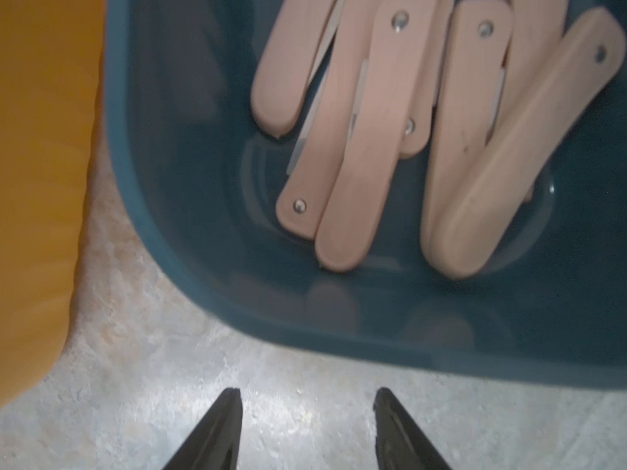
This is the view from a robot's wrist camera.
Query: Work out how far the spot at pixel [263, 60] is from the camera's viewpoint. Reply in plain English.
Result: Roughly 11.5 cm.
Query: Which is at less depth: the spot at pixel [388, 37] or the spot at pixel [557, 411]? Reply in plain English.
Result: It's the spot at pixel [388, 37].
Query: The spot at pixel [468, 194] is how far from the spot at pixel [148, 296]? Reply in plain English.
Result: My estimate is 15.4 cm.
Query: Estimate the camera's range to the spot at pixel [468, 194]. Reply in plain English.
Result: 10.5 cm from the camera.
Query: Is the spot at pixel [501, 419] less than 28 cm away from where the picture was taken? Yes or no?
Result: yes
